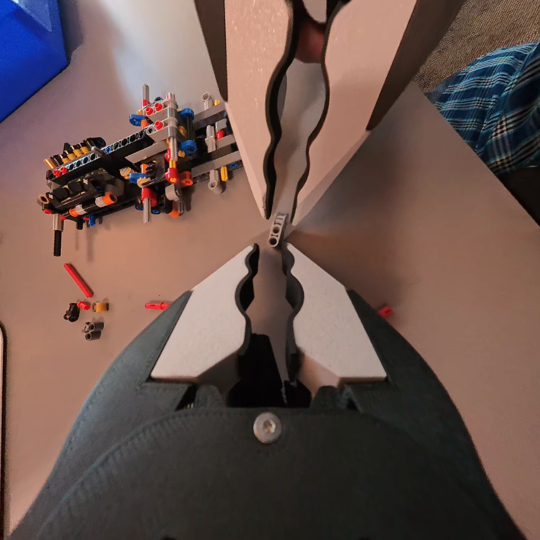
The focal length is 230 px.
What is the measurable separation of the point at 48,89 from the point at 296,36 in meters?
0.352

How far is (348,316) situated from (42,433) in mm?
288

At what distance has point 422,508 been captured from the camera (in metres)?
0.039

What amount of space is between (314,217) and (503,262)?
0.336 ft

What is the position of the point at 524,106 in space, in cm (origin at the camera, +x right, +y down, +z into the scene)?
(13.6, -8.7, 12.1)

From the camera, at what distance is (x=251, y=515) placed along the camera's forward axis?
0.038 m

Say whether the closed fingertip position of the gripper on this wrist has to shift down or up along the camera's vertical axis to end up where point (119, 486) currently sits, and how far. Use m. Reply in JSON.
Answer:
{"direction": "down", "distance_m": 0.055}

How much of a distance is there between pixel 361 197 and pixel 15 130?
0.420 meters

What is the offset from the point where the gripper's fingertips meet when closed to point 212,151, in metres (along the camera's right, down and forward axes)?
(-0.043, -0.074, 0.019)

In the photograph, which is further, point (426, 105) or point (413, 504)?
point (426, 105)

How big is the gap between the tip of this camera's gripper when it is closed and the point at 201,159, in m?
0.091

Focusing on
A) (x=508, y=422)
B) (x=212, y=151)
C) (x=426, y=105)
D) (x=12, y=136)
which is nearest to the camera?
(x=508, y=422)

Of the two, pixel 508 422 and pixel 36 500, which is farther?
pixel 508 422

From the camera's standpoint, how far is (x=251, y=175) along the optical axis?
12.6cm

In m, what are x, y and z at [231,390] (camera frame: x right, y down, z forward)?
(-0.025, 0.079, 0.148)

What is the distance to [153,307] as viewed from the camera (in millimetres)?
176

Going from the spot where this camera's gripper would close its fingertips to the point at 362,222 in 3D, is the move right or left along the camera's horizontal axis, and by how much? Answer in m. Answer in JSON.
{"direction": "right", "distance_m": 0.057}

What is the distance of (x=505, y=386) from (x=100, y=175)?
29.6 centimetres

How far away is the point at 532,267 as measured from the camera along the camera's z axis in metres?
0.113

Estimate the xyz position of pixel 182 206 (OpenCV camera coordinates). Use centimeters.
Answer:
(-6.8, -4.9, 17.5)

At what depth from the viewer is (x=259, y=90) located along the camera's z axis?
0.097 m

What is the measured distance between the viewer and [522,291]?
0.113 metres

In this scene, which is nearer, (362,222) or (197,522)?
(197,522)

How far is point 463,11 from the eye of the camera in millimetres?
848

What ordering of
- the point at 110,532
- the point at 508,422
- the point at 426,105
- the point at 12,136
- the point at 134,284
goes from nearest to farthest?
the point at 110,532 < the point at 508,422 < the point at 426,105 < the point at 134,284 < the point at 12,136

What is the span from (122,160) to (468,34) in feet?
4.330

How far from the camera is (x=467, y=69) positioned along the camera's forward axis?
0.222 meters
